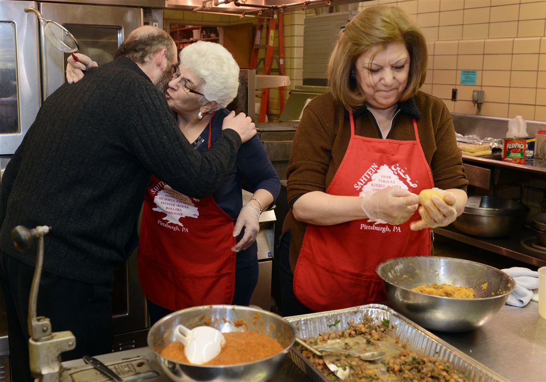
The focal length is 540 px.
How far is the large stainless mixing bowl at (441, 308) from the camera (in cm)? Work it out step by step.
Opposite edges: (377, 273), (516, 284)
Physical size parallel to the image plane: about 37.8 cm
Size in the image = sqrt((516 - 377)^2 + (284 - 273)^2) = 139 px
Distance = focal length * physical size / size in the image = 540 * 37.8 / 139 = 146.8 cm
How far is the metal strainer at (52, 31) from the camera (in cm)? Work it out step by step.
Opposite edges: (25, 8), (77, 52)
Physical size parallel to the image plane: about 25.7 cm
Size in the image = sqrt((77 - 25)^2 + (52 - 8)^2) = 68 px
Distance = focal length * physical size / size in the image = 540 * 25.7 / 68 = 204.1 cm
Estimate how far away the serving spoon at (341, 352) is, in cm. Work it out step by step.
Opposite edges: (295, 339), (385, 354)
Physical size parallel to the image plane: about 21.1 cm
Size in the image = sqrt((385 - 295)^2 + (354 - 339)^2) = 91 px
Distance = focal length * physical size / size in the image = 540 * 21.1 / 91 = 125.2 cm
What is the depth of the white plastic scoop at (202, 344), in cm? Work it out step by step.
Opposite edges: (174, 337), (224, 337)
Physical size parallel to the image plane: about 10.1 cm
Size in the image = 224 - 174 = 50 px
Distance = focal length * physical size / size in the image = 540 * 10.1 / 50 = 109.1 cm
